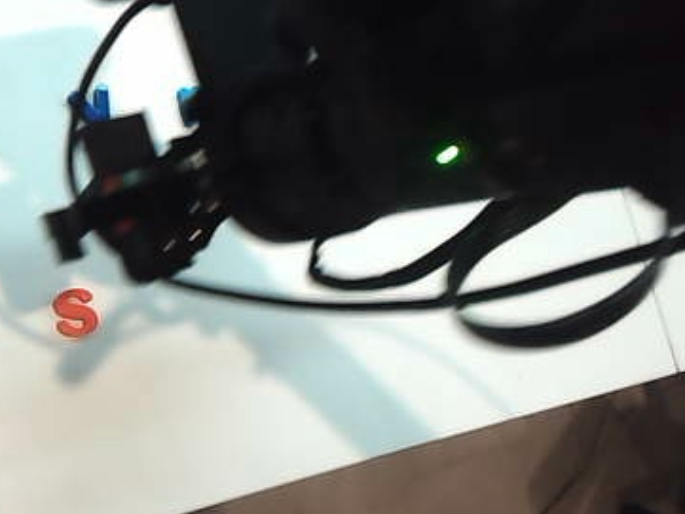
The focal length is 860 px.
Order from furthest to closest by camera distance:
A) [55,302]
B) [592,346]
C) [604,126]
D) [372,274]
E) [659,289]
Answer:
[659,289]
[592,346]
[372,274]
[55,302]
[604,126]

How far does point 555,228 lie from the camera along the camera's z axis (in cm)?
63.0

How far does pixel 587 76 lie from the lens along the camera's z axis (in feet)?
0.606

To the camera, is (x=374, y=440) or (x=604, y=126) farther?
(x=374, y=440)

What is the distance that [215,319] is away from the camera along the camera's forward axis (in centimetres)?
46.5

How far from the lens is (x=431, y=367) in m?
0.539

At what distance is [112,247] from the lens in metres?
0.288

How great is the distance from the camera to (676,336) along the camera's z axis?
2.213ft

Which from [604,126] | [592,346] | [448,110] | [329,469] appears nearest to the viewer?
[604,126]

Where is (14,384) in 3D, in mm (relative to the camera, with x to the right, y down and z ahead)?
(-154, 60, 400)

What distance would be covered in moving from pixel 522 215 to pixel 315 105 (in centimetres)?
7.0

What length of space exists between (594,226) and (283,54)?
0.428 metres

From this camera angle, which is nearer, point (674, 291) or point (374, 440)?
point (374, 440)

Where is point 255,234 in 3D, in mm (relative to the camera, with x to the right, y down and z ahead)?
(-31, -8, 300)

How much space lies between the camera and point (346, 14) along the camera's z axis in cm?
20.9

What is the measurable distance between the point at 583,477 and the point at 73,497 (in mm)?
1485

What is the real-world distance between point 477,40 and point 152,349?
288mm

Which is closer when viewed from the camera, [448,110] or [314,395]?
[448,110]

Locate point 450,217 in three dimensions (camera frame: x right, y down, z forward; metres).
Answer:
(0.072, -0.027, 0.578)

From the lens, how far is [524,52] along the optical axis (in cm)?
20.2

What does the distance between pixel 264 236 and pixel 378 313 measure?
0.226 meters

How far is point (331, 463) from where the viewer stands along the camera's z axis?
0.482 meters

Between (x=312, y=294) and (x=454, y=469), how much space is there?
1.136 meters
